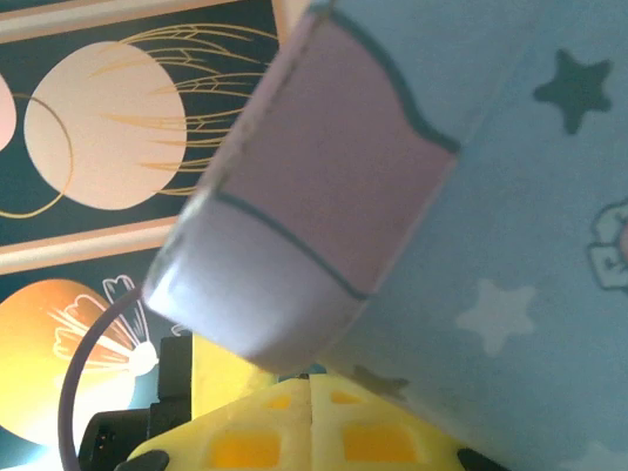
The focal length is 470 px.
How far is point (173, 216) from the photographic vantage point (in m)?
0.712

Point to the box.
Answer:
(535, 176)

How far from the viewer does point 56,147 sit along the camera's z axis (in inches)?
27.58

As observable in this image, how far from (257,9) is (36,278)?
0.539m

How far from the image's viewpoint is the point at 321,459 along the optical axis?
0.201 feet

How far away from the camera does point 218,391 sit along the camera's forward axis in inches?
4.71

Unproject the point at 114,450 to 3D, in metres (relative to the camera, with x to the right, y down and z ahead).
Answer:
(-0.098, 0.105, 0.224)

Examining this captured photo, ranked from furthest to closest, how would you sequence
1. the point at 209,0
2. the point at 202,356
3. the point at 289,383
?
1. the point at 209,0
2. the point at 202,356
3. the point at 289,383

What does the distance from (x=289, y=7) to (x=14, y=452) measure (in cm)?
82.4

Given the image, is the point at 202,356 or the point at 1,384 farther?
the point at 1,384

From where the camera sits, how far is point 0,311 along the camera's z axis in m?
0.710

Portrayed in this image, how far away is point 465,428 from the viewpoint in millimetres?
67

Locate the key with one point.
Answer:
(303, 372)

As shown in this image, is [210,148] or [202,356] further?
[210,148]

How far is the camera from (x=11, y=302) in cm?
71.0

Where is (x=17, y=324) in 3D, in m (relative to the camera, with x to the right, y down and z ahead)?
(-0.468, 0.141, 0.712)

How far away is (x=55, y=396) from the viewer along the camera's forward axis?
0.723 metres

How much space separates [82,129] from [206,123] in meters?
0.192

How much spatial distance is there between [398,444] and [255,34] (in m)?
0.719
